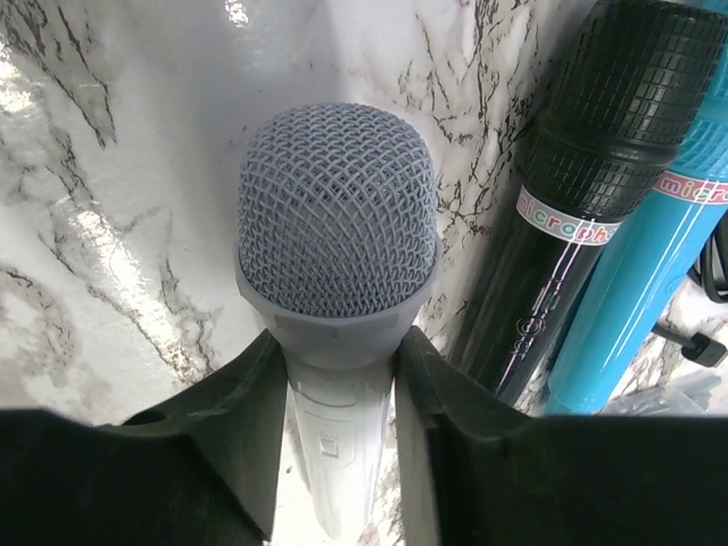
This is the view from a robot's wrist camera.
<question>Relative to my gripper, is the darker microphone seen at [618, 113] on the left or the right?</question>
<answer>For the darker microphone seen at [618, 113], it's right.</answer>
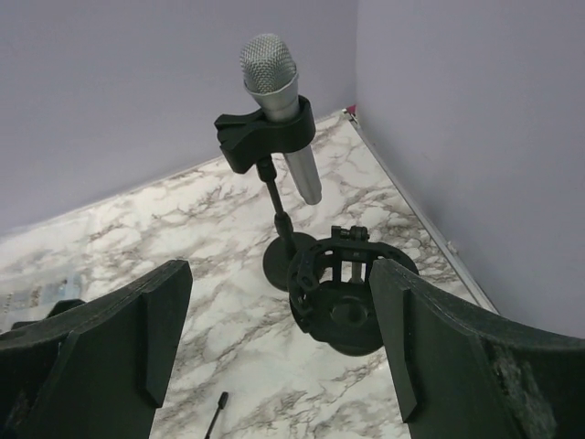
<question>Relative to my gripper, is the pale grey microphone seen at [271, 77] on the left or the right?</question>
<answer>For the pale grey microphone seen at [271, 77], it's left.</answer>
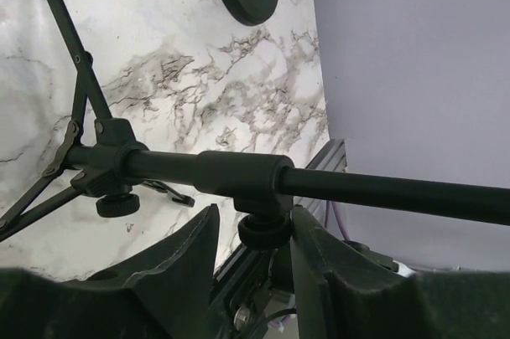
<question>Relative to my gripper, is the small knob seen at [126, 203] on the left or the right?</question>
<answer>For the small knob seen at [126, 203], it's left.</answer>
